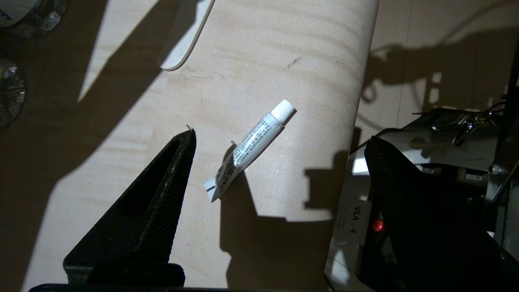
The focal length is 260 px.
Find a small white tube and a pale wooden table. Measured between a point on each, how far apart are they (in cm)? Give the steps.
Small white tube: pixel (247, 149), depth ≈ 16.0 cm
Pale wooden table: pixel (284, 61), depth ≈ 16.9 cm
Offset across the image ≈ 6.1 cm
Depth offset = 16.9 - 16.0 = 0.9 cm
Distance = sqrt(offset across the image^2 + depth offset^2) = sqrt(6.1^2 + 0.9^2) = 6.2 cm
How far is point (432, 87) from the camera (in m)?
0.865
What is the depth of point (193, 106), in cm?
18.2
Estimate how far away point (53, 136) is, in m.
0.213
